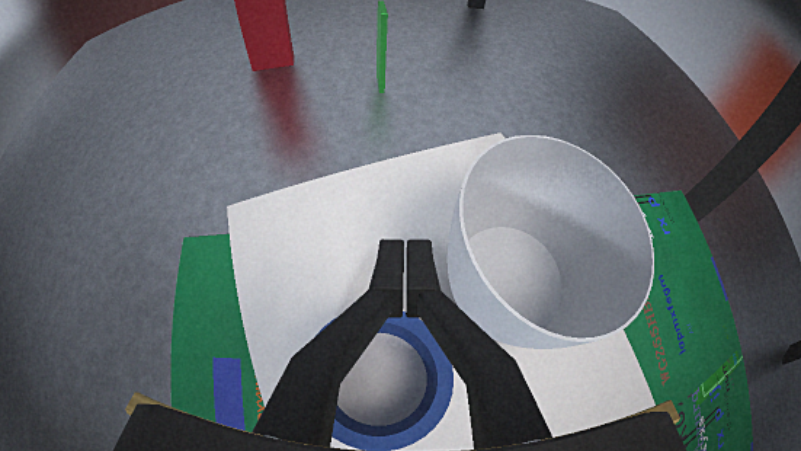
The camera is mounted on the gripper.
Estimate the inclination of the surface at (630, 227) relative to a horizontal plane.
88 deg
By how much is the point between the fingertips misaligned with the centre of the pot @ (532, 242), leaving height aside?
0.113 m
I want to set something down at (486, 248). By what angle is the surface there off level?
0 deg
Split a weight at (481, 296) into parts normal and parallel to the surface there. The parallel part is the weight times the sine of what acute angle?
88 deg
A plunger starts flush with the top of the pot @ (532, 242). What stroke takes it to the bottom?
0.106 m
